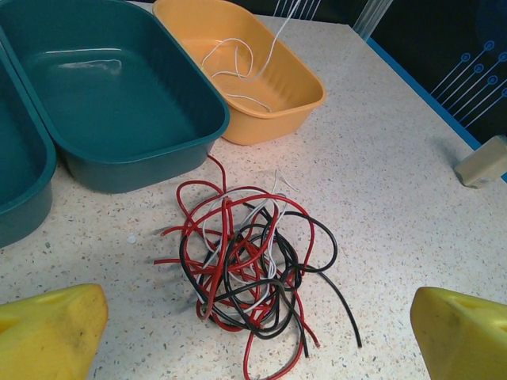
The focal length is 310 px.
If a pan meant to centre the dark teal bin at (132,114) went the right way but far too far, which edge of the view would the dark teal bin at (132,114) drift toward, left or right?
Right.

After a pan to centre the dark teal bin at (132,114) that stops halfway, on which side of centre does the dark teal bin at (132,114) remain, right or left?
Left.

